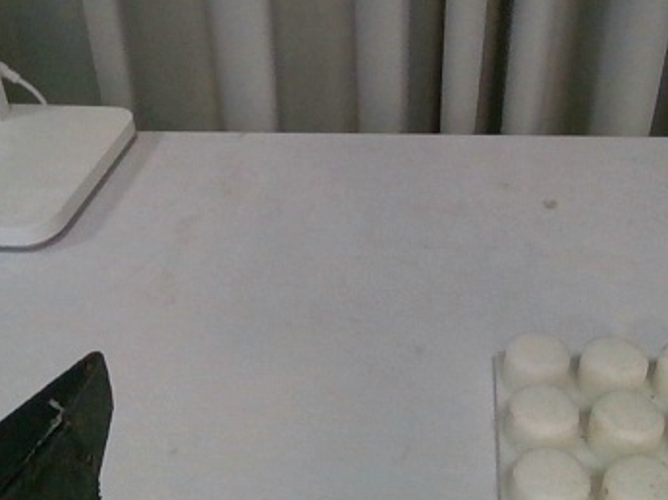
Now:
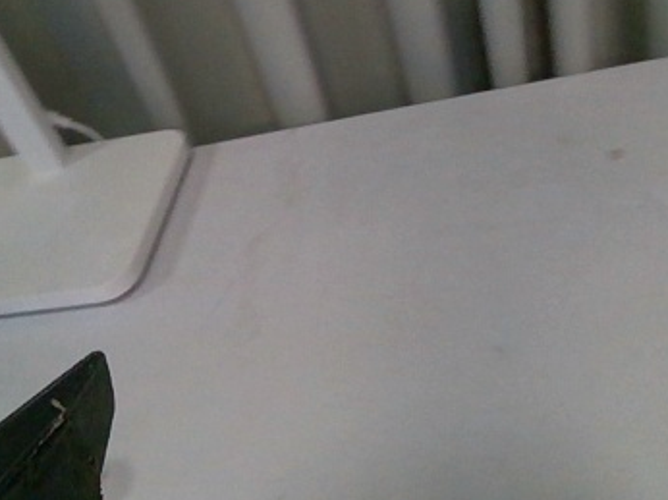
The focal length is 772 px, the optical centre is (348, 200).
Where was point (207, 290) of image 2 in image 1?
[130, 255]
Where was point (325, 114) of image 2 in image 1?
[275, 128]
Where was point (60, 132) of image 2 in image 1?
[6, 87]
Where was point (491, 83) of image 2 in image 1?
[441, 127]
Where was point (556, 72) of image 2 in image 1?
[505, 130]
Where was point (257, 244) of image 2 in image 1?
[190, 223]
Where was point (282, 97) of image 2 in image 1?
[238, 102]
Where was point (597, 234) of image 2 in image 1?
[527, 267]
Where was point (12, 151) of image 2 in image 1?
out of view
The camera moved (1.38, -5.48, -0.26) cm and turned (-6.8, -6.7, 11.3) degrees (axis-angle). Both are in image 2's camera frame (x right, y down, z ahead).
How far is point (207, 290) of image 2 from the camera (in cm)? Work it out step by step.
Match in image 1: (130, 255)
Lens distortion: small
With the camera's turn undone = (130, 255) rotated by (6.8, 6.7, -11.3) degrees = (231, 195)
Shift in y = 195 - 290 = -95 px
Pixels from centre = 195 - 200 = -5 px
Depth = (focal length × move down - pixels from centre × move ahead) / shift = (772 × (-5.48) - (-5) × (-0.26)) / (-95) = (-4230.56 - 1.3) / (-95) = -4231.86 / (-95) = 44.5 cm
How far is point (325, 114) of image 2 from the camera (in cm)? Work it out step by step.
Match in image 1: (275, 128)
Lens distortion: small
With the camera's turn undone = (275, 128) rotated by (6.8, 6.7, -11.3) degrees = (343, 42)
Shift in y = 42 - 114 = -72 px
Pixels from centre = 42 - 200 = -158 px
Depth = (focal length × move down - pixels from centre × move ahead) / shift = (772 × (-5.48) - (-158) × (-0.26)) / (-72) = (-4230.56 - 41.08) / (-72) = -4271.64 / (-72) = 59.3 cm
